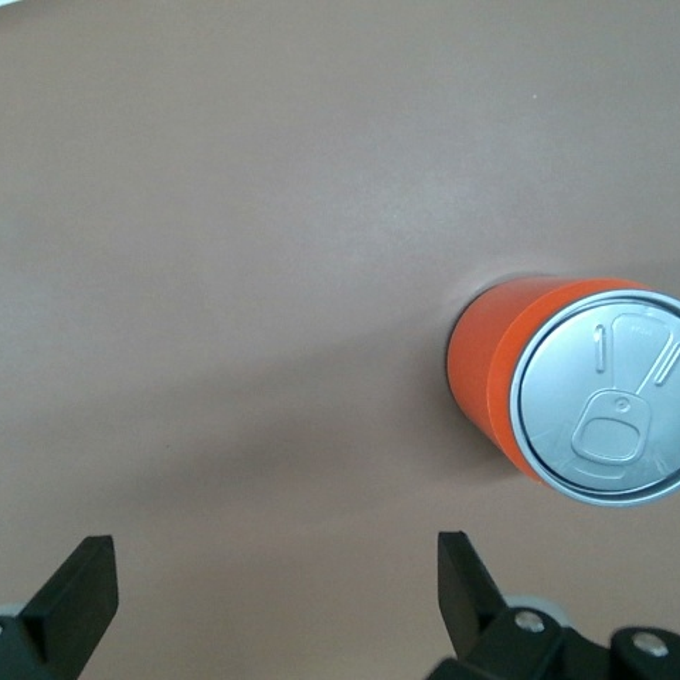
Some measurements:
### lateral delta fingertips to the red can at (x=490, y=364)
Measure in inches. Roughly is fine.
About 6 in to the right, I think.

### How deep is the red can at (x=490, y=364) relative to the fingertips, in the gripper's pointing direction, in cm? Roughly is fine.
29 cm more.

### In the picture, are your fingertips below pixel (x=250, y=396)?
Yes.

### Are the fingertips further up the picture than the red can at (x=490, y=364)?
No.

